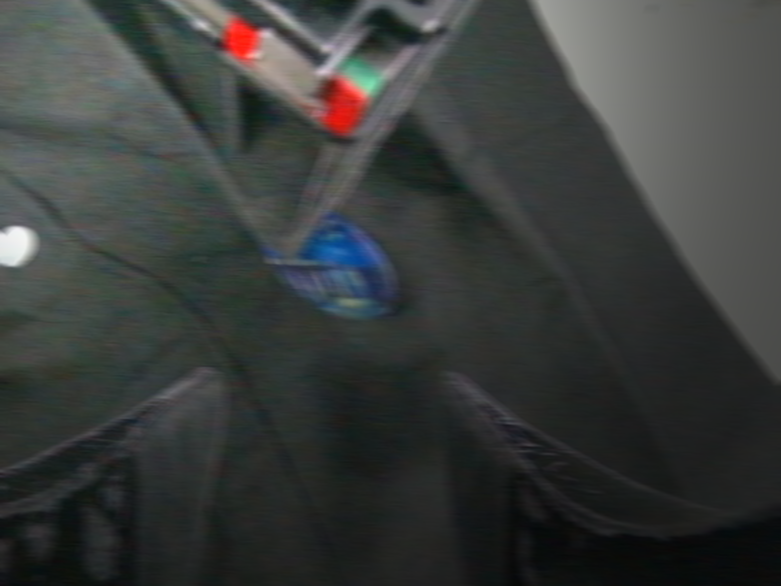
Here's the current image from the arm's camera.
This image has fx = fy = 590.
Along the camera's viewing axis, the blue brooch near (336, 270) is 17.5cm out.
